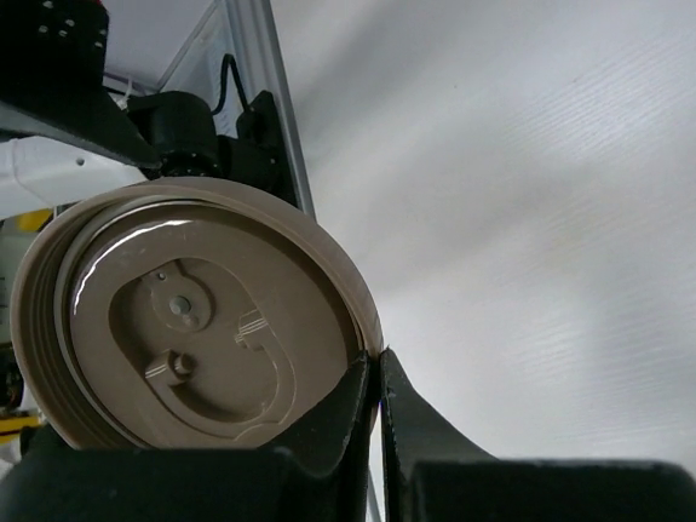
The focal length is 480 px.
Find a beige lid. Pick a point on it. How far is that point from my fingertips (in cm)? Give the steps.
Where the fingertips would meet: at (375, 359), depth ≈ 14.9 cm
Beige lid: at (189, 314), depth ≈ 15.2 cm
Forward = object depth − fingertip depth = 15.2 − 14.9 = 0.3 cm
Right of the fingertips ≈ -6.0 cm
Down from the fingertips ≈ -1.4 cm
Distance = √(forward² + right² + down²) = √(0.3² + (-6.0)² + (-1.4)²) = 6.2 cm
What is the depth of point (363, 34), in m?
0.441
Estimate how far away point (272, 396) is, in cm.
15.8
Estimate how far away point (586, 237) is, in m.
0.300
